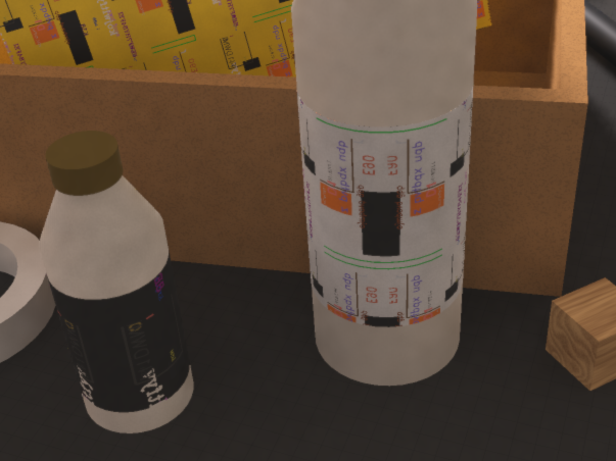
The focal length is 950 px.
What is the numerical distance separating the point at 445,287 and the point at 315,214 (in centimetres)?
7.2

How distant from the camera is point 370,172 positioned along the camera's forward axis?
0.398 metres

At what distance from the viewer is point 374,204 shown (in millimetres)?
408

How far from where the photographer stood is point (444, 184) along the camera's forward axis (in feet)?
1.347

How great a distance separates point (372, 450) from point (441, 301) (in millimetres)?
77

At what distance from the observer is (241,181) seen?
20.36 inches

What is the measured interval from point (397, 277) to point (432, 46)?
0.113 m

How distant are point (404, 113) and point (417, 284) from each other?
0.091 m

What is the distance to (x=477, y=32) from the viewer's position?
70.3cm

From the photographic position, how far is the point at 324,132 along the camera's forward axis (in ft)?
1.305

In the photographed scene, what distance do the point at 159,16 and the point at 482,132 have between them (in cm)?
20.9

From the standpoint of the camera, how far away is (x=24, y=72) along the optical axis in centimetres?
50.8

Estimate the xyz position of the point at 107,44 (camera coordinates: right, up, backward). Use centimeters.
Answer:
(-11.8, 11.0, -55.8)

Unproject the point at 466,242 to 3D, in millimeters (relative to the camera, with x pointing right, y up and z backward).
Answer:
(85, -6, -511)

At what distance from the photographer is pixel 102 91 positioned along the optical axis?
1.641 ft

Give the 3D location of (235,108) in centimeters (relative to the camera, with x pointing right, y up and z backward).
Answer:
(-3.7, 6.3, -49.0)

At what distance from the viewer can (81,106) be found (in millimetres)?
509
